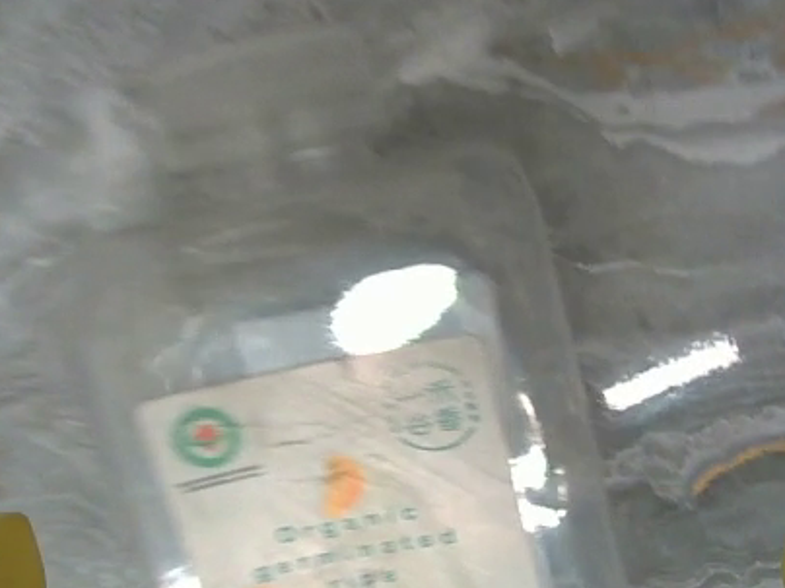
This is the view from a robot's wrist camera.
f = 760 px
> How far to go forward till I'm level with the container @ column 364, row 526? Tell me briefly.
Around 0.030 m forward.
> Give the lateral move that would center the gripper on the container @ column 364, row 526. Tell me briefly.
Should be 0.008 m left.
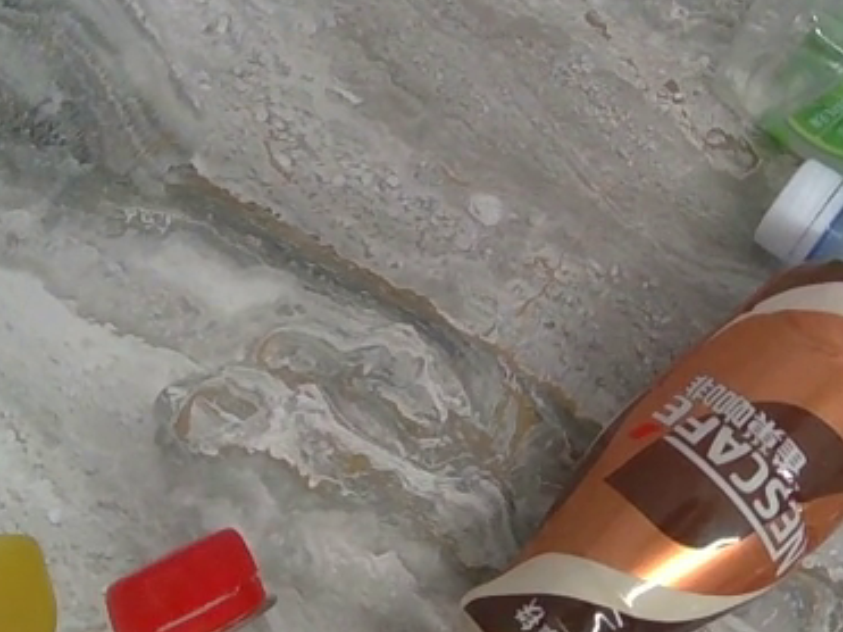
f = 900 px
> How far to go forward till I'm level with the red-capped bottle @ column 189, row 596? Tell me briefly.
Around 0.059 m forward.
> Give the lateral move that would center the gripper on the copper-brown coffee bottle @ column 735, row 489. Tell me briefly.
Should be 0.058 m right.
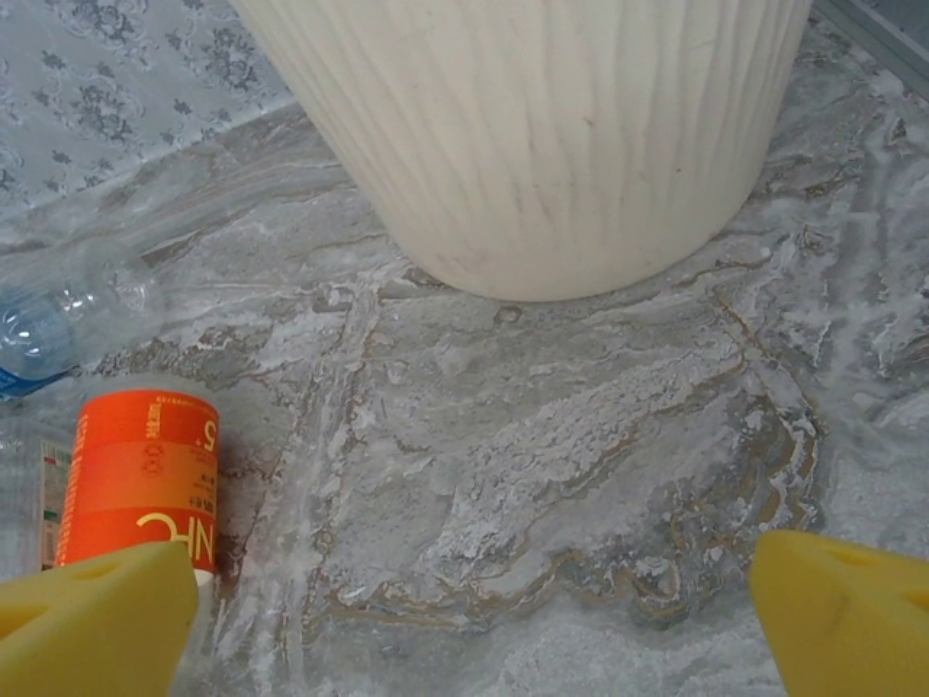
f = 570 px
> How far to go forward till I'm level with the orange-labelled bottle? Tell me briefly.
Around 0.112 m forward.
> Give the lateral move that would center the gripper on the blue label. Tell me briefly.
Should be 0.258 m left.
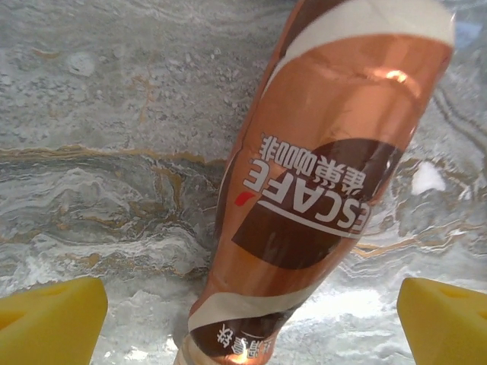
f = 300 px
> How far to go forward till I'm level with the copper-labelled bottle @ column 319, row 175? Tell me briefly.
Around 0.010 m forward.
> Give the lateral move that would center the gripper on the copper-labelled bottle @ column 319, row 175. Tell me briefly.
Should be 0.020 m right.
